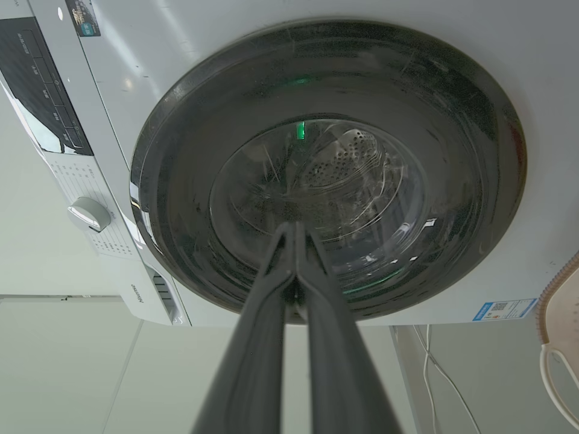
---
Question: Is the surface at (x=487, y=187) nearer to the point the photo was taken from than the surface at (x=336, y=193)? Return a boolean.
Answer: True

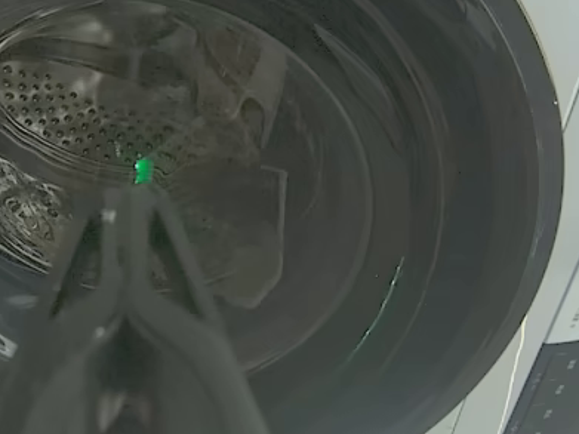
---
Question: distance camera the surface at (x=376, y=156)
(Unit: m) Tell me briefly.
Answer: Looks like 0.417 m.

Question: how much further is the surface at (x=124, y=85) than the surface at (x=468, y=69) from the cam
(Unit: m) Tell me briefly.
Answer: 0.061 m farther.

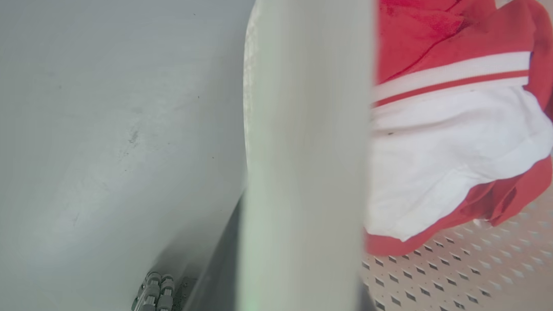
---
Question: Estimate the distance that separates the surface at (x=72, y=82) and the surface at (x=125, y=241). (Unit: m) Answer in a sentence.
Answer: My estimate is 0.239 m.

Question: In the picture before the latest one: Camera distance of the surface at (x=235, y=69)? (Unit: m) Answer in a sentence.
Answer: It's 0.420 m away.

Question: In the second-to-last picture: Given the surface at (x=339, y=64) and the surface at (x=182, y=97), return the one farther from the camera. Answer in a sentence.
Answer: The surface at (x=182, y=97) sits farther back.

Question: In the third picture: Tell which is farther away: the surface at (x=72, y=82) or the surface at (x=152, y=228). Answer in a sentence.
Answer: I think the surface at (x=152, y=228).

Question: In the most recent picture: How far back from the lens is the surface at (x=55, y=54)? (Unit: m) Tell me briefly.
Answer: Looks like 0.308 m.

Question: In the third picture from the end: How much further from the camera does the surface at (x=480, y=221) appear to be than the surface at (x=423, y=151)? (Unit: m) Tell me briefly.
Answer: About 0.051 m further away.

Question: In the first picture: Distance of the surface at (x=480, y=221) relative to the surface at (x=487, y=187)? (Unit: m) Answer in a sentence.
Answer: I get 0.054 m.

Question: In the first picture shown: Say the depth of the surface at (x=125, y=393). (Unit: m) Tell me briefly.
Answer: Looks like 1.021 m.

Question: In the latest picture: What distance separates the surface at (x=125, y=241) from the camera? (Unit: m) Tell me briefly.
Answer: Close to 0.392 m.

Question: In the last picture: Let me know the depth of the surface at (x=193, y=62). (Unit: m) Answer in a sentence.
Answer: I'd estimate 0.343 m.

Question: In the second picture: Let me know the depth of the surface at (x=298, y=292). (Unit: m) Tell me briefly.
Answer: Depth: 0.496 m.

